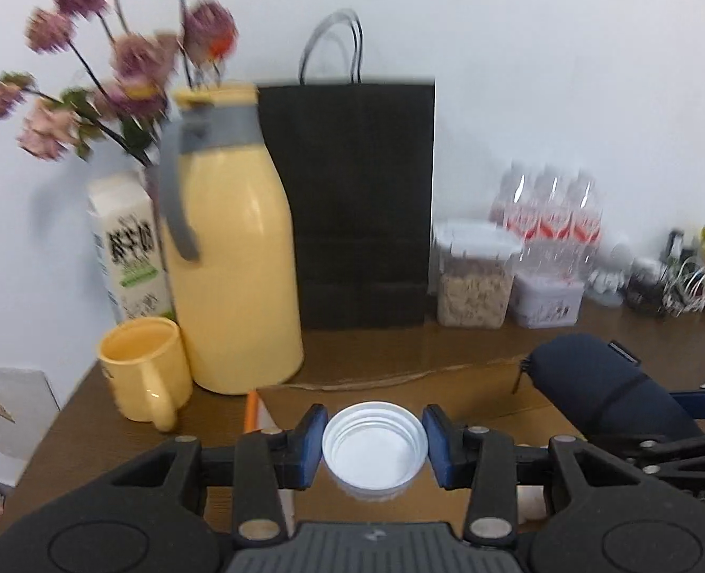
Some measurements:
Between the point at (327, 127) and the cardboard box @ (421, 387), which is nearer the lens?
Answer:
That would be the cardboard box @ (421, 387).
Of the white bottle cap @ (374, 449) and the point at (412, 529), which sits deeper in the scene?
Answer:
The farther one is the white bottle cap @ (374, 449).
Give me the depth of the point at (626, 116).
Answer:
Roughly 532 millimetres.
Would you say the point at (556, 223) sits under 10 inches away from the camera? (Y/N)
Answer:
N
